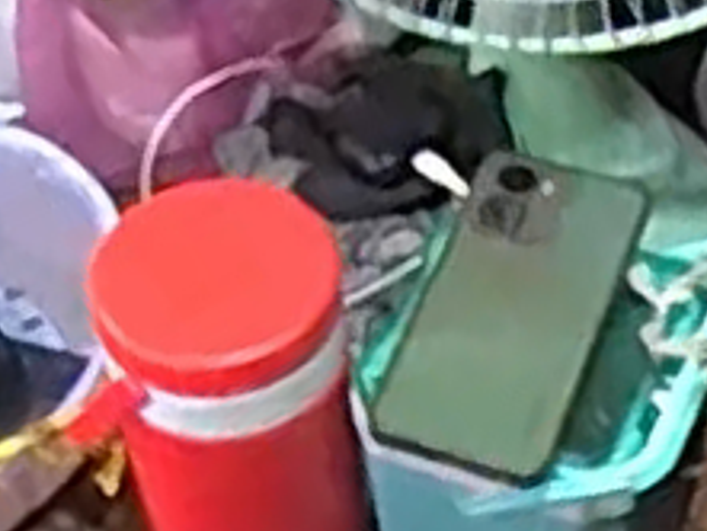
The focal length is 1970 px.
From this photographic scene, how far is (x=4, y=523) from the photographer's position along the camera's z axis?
37.13 inches

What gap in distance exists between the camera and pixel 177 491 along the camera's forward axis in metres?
0.901

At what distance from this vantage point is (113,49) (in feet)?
3.627

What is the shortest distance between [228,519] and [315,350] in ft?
0.470

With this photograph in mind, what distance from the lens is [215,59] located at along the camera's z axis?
109.6cm

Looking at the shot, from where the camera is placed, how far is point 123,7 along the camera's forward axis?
108.6 cm

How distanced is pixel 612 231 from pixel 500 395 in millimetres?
96

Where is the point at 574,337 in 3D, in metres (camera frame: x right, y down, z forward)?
(0.091, 0.030, 0.806)

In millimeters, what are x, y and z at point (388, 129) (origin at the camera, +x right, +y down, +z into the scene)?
(18, -70, 1025)

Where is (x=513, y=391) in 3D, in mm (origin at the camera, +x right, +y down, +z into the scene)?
(65, 51, 794)

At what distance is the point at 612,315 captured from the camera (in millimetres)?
820

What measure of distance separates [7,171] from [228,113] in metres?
0.122

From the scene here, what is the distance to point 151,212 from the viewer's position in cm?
85.6

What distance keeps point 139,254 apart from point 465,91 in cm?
25.1

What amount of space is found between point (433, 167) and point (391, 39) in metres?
0.182

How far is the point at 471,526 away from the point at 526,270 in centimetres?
11.1

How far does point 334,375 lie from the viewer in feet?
2.688

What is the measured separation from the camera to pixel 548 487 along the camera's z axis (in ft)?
2.585
